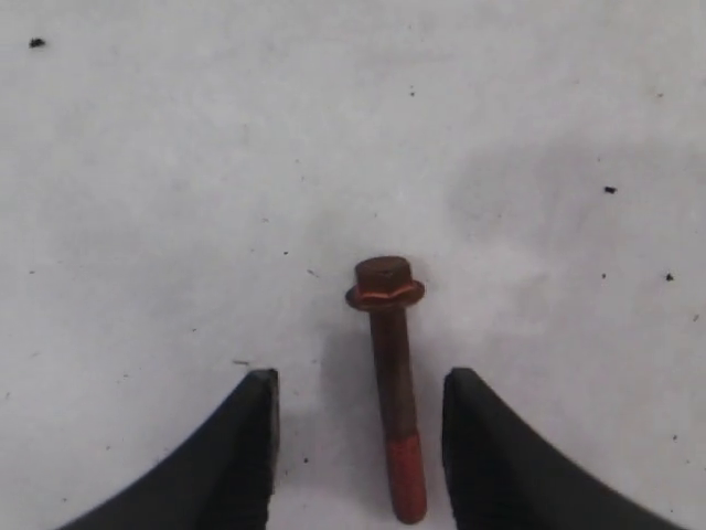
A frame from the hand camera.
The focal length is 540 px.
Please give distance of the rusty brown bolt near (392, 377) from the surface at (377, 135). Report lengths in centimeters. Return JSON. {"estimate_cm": 6.2}
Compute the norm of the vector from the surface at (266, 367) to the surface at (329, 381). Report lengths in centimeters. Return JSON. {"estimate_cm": 5.5}
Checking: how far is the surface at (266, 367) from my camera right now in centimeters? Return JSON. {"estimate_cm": 10.3}
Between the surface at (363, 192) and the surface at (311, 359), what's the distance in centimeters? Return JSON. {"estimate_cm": 4.9}
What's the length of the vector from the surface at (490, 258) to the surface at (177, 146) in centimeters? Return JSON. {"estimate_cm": 8.8}
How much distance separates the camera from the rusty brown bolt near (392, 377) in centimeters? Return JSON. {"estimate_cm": 13.7}
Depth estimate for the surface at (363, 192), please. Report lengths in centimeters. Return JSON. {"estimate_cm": 14.4}
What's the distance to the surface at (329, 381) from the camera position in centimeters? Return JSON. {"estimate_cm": 15.5}
